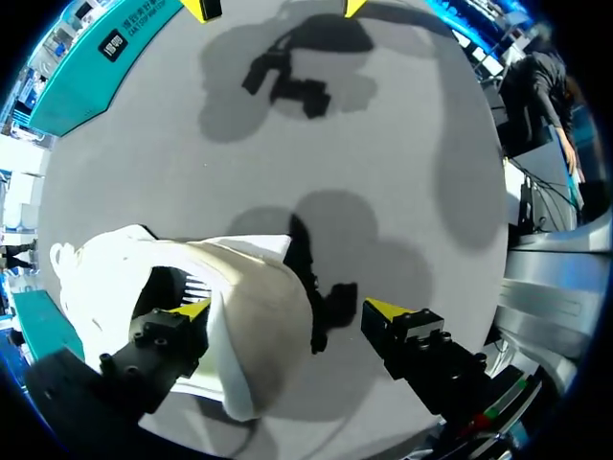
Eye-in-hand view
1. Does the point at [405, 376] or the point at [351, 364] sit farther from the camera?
the point at [351, 364]
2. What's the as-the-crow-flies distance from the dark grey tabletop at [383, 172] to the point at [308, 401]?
9.3 in
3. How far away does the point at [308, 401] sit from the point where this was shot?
6.1 in
